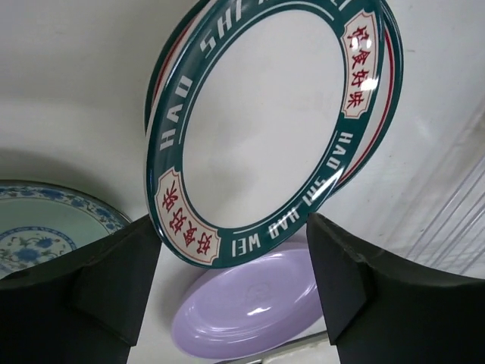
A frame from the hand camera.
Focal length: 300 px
### Which is closer to the gripper's fingertips, the teal patterned plate near (48, 220) or the lavender plate near (243, 310)?
teal patterned plate

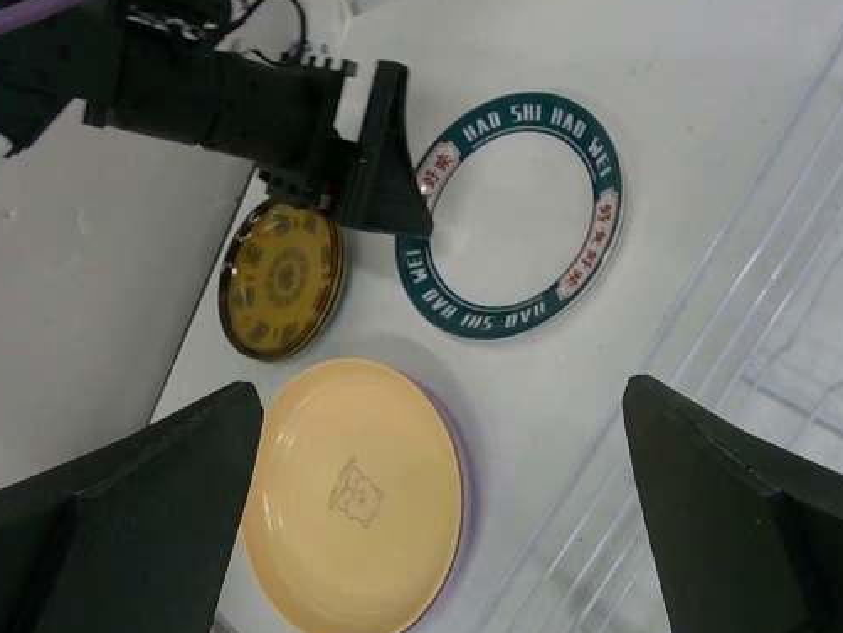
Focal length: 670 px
### Which is closer to the gripper's fingertips, the rack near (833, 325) or the pale yellow plate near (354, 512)?
rack

